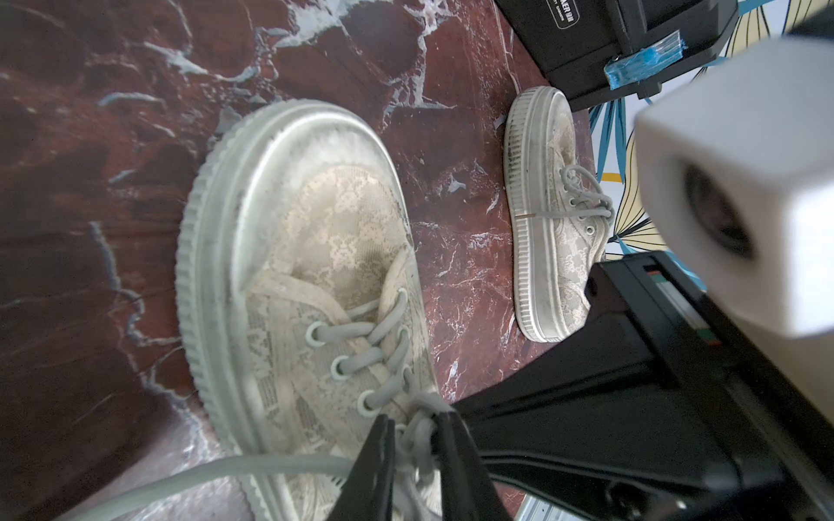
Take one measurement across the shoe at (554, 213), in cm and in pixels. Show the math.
Real size ≈ 9.6 cm
Edges: (511, 217), (612, 209)
Size in pixels = sqrt((612 - 511)^2 + (217 - 209)^2) = 101 px
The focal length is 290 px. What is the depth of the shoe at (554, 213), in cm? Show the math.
Distance from the camera = focal length * real size / size in pixels = 290 * 9.6 / 101 = 27.6 cm
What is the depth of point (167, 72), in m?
0.118
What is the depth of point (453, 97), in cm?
25.3
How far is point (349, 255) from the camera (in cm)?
13.5
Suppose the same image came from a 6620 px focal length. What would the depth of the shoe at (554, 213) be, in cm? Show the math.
Distance from the camera = focal length * real size / size in pixels = 6620 * 9.6 / 101 = 629.2 cm
